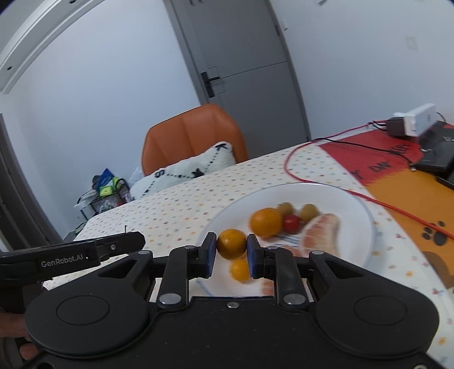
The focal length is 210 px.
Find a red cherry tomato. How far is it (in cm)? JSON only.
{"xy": [292, 224], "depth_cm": 25.5}
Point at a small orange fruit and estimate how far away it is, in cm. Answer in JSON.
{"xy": [265, 222], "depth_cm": 25.4}
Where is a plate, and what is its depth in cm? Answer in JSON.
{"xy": [355, 238], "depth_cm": 19.5}
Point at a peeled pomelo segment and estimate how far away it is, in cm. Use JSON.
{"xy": [319, 235], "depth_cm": 21.8}
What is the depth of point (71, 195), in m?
2.02
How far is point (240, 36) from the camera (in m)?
1.47
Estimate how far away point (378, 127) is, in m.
0.47
